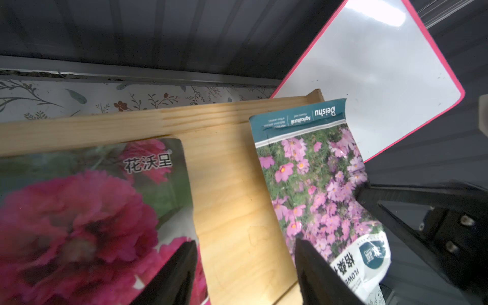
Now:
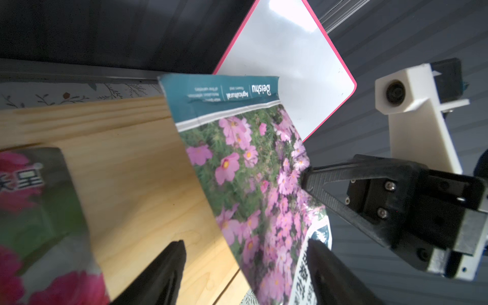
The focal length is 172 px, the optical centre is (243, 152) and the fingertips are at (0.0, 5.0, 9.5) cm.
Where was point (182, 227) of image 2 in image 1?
[255, 221]
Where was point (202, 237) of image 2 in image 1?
[271, 235]
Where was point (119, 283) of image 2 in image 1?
[208, 255]
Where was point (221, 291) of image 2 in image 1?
[283, 292]
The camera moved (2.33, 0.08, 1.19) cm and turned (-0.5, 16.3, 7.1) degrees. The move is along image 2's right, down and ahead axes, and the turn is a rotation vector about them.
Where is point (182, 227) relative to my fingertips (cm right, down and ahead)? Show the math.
In image 1: (255, 221)
Lens distortion: small
Corrected for the turn = (255, 221) rotated by (0.5, -16.3, -7.1) degrees = (214, 221)
Shift in x = 214 - 182 = 32 px
Pixels from centre = 214 - 243 = -29 px
Depth = (focal length * move right - pixels from centre * move ahead) / shift = (172 * 2.33 - (-29) * 1.19) / 32 = (400.76 - (-34.51)) / 32 = 435.27 / 32 = 13.6 cm
Right of the camera: about -4.9 cm
Down from the camera: about 5.6 cm
From the fingertips = (right, down, depth) - fingertips = (-4.9, 5.6, 13.6) - (0.0, 5.0, 9.5) = (-4.9, 0.6, 4.1) cm
Between the fingers? no
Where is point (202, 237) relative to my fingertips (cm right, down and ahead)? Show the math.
In image 1: (271, 235)
Lens distortion: small
Corrected for the turn = (271, 235) rotated by (0.5, -16.3, -7.1) degrees = (232, 231)
Shift in x = 232 - 202 = 30 px
Pixels from centre = 232 - 243 = -11 px
Depth = (focal length * move right - pixels from centre * move ahead) / shift = (172 * 2.33 - (-11) * 1.19) / 30 = (400.76 - (-13.09)) / 30 = 413.85 / 30 = 13.8 cm
Right of the camera: about -3.3 cm
Down from the camera: about 6.4 cm
From the fingertips = (right, down, depth) - fingertips = (-3.3, 6.4, 13.8) - (0.0, 5.0, 9.5) = (-3.3, 1.4, 4.3) cm
Between the fingers? no
